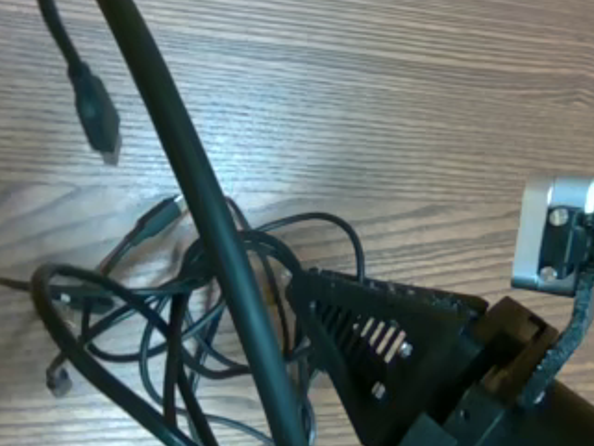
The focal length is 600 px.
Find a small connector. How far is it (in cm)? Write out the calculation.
Position in the image: (95, 104)
Opposite edges: (78, 67), (117, 161)
Span in the image = √((117 - 78)² + (161 - 67)²) = 102 px
Physical span ≈ 5.4 cm
Depth = focal length · physical span / span in the image = 600 · 5.4 / 102 = 31.8 cm
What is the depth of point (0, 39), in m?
0.315
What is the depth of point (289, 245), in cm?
38.4
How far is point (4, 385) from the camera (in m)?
0.334
